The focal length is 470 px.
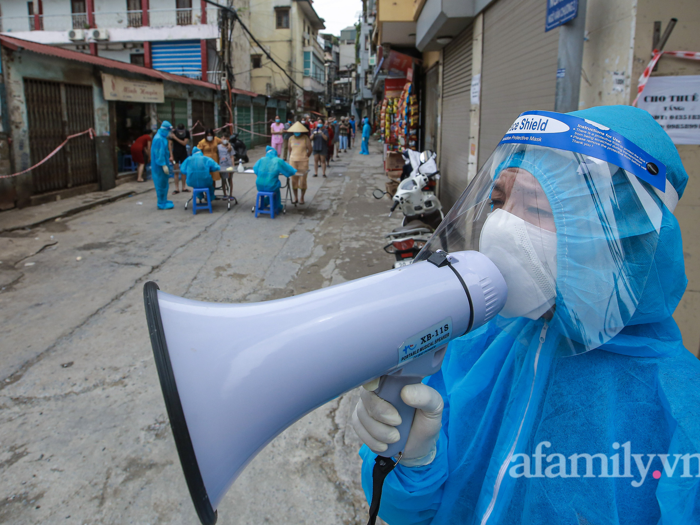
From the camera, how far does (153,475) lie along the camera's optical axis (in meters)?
2.46

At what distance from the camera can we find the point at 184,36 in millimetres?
23824

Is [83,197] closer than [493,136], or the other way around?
[493,136]

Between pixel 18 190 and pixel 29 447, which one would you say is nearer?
pixel 29 447

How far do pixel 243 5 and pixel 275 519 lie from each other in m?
32.7

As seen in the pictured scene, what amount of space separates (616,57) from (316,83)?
4251cm

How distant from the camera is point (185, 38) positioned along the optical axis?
23.8 meters

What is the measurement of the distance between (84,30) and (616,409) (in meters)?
30.3

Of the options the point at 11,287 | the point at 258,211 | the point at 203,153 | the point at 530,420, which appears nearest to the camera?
the point at 530,420

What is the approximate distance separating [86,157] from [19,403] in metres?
9.66

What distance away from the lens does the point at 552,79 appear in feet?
12.1

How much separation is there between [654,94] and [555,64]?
115 centimetres

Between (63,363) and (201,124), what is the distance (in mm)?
16553

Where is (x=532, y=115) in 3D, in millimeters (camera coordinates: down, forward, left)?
(-330, 1054, -409)

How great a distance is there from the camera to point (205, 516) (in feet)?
2.41

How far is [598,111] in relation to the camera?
3.37 ft

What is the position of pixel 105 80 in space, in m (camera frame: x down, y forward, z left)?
(-4.41, 11.63, 5.92)

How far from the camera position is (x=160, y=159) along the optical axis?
9.10m

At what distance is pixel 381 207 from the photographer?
9995 millimetres

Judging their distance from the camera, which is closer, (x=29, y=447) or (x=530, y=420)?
(x=530, y=420)

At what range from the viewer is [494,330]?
4.20ft

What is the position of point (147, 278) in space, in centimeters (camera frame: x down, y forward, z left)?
(18, 546, 231)

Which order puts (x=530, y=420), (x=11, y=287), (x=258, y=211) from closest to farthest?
(x=530, y=420)
(x=11, y=287)
(x=258, y=211)
